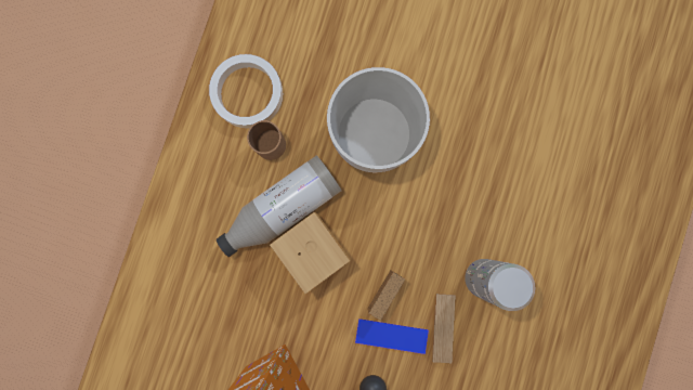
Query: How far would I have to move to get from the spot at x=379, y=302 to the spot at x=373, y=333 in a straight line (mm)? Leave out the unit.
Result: 65
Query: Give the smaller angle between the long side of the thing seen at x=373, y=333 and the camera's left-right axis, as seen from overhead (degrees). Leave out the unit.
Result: 9
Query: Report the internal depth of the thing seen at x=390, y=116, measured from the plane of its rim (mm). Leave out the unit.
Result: 108
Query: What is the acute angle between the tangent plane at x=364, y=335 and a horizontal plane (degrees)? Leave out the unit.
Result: 0
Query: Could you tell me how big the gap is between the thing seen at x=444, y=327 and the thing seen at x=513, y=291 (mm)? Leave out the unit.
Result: 20
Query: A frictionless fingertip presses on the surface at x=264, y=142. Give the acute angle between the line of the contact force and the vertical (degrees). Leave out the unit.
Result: 0
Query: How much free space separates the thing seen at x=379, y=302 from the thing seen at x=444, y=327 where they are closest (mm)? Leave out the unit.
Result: 52
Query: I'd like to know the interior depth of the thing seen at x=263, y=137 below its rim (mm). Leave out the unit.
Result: 56
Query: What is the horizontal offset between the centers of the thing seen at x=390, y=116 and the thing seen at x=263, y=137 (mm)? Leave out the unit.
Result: 144
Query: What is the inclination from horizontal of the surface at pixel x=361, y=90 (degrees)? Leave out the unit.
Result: 85
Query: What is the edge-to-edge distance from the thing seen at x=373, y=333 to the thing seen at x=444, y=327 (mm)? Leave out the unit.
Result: 8
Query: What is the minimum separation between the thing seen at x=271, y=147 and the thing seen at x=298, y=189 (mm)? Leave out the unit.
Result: 32
